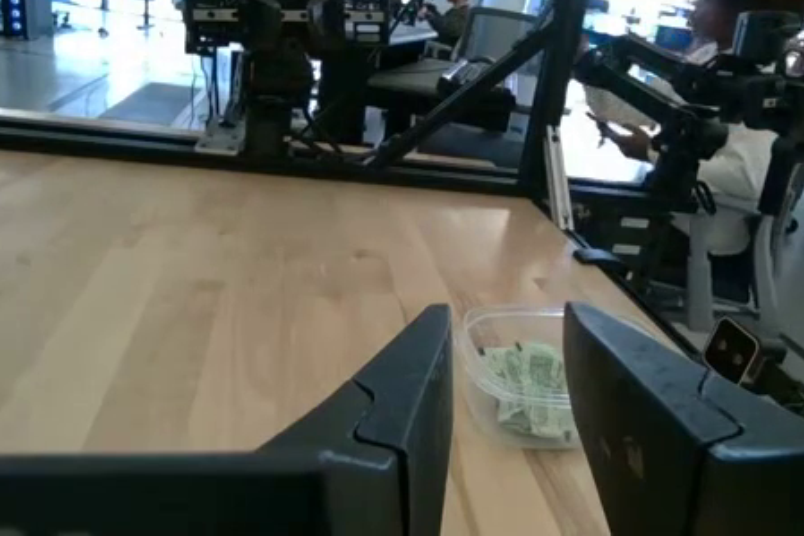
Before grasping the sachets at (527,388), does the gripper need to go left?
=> no
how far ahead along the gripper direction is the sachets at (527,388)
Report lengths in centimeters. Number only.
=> 22.4
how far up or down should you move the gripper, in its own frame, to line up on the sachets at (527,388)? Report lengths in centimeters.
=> down 17.8
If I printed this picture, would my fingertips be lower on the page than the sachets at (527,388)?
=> no
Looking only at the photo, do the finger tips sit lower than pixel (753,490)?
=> no
